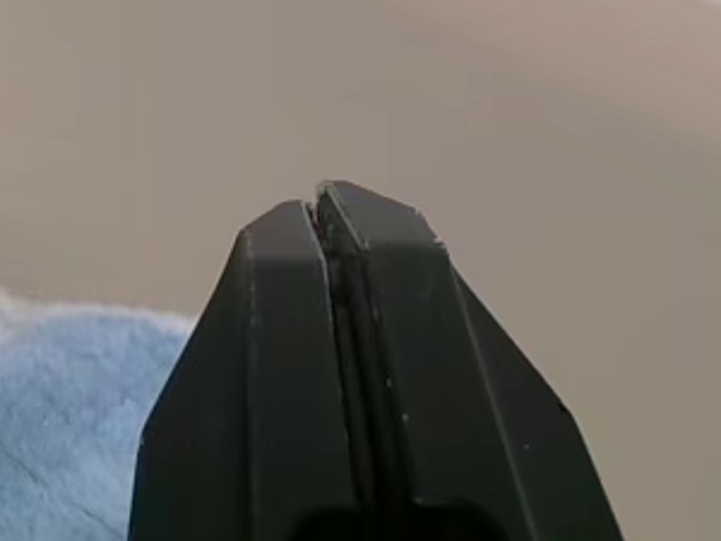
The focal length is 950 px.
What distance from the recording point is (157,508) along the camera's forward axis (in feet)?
0.20

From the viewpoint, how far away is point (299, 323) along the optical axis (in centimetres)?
7.2

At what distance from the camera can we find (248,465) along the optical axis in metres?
0.06

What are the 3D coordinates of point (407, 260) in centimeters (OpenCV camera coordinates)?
(0.4, -0.1, 7.8)

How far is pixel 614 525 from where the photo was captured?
0.07 meters

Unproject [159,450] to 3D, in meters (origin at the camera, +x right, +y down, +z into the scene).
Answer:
(-0.014, 0.012, 0.065)

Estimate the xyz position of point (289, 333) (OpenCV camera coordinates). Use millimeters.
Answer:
(-5, 5, 71)

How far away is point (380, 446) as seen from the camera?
6.7 centimetres

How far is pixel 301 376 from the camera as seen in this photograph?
6.8cm

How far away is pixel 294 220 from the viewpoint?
8.8 centimetres

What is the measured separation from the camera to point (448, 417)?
67 mm

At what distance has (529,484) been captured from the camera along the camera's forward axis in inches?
2.57
